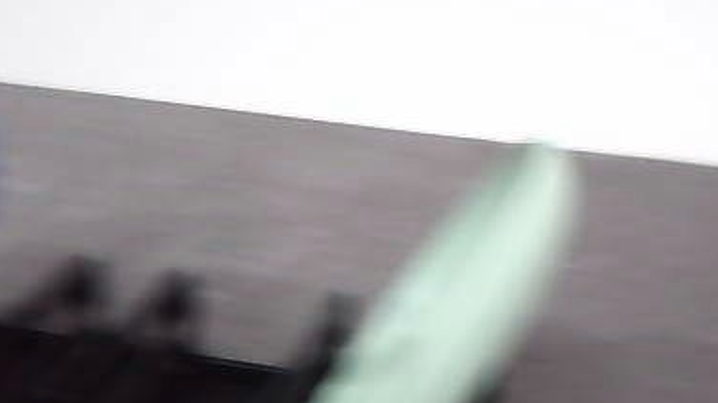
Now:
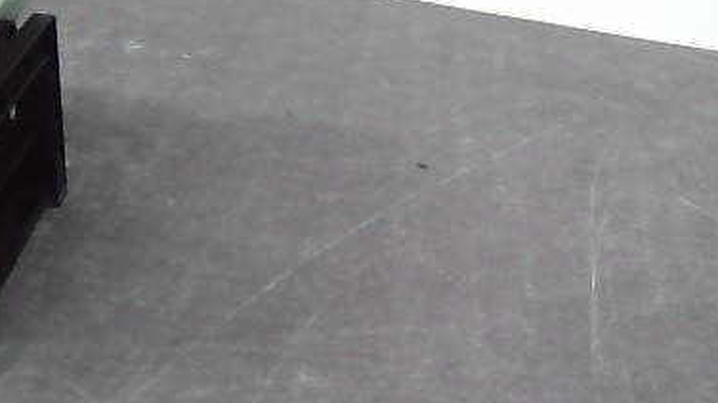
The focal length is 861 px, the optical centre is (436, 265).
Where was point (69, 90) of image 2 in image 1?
hidden
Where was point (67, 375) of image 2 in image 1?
out of view
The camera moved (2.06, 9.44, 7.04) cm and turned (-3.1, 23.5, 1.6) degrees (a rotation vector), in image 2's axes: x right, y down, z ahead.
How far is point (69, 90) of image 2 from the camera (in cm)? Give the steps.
In image 1: hidden, so can't triangulate
Depth ~ 44.9 cm
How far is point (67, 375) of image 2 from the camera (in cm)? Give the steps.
In image 1: out of view, so can't triangulate
Depth ~ 28.1 cm
